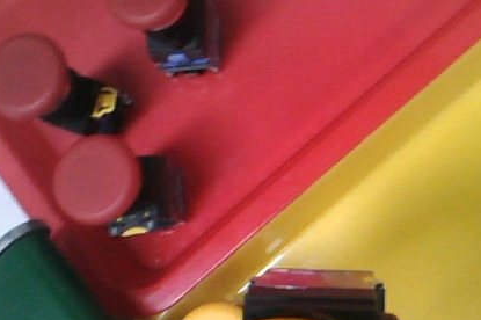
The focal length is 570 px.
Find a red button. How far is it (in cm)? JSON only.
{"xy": [96, 181], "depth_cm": 24.4}
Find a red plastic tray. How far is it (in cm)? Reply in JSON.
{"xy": [336, 31], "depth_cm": 31.5}
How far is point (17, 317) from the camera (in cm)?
25.1
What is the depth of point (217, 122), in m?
0.320
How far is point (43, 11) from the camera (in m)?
0.345
